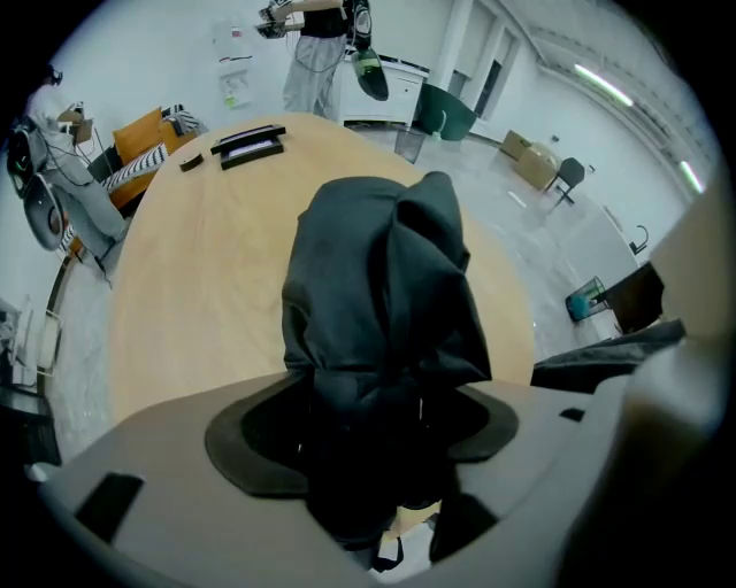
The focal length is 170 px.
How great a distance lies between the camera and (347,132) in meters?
0.323

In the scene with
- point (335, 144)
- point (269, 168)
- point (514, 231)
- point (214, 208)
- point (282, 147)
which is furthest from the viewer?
point (514, 231)

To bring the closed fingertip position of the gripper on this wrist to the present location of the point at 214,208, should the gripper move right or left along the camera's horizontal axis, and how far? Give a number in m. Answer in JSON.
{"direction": "left", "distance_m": 0.201}

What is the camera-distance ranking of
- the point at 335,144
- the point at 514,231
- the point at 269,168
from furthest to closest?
the point at 514,231 > the point at 335,144 > the point at 269,168

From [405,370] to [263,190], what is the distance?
252 mm

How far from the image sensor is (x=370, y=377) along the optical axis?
77 millimetres

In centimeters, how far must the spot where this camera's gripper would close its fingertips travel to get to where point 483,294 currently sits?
12.2

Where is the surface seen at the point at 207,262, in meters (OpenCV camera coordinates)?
(-0.153, -0.027, 0.132)

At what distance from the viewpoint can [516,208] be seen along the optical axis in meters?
1.172

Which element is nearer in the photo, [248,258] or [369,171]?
[248,258]

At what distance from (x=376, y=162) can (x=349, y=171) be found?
0.063 m

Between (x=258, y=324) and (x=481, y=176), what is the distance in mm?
2057

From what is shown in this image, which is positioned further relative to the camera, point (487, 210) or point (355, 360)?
point (487, 210)

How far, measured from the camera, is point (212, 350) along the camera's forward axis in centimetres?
9.8

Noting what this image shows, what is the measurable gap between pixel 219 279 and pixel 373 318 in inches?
5.61

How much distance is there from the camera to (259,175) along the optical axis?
0.205 m

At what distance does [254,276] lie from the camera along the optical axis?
0.132 m

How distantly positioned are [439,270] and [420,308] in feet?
0.066

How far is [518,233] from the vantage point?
97.7 centimetres

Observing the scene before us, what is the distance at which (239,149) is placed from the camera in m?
0.229

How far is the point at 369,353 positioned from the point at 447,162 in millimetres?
1916

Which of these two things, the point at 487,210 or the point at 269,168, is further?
the point at 487,210

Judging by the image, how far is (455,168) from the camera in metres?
1.298

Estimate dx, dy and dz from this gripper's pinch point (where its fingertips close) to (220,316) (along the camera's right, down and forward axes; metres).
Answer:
(-0.122, -0.033, 0.002)

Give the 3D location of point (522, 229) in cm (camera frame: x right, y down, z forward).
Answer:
(119.9, -46.9, 102.4)

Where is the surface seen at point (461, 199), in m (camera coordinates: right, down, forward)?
(0.657, -0.627, 1.029)

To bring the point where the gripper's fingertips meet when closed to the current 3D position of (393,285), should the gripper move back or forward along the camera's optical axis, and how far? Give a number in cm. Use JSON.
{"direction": "back", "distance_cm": 2.9}
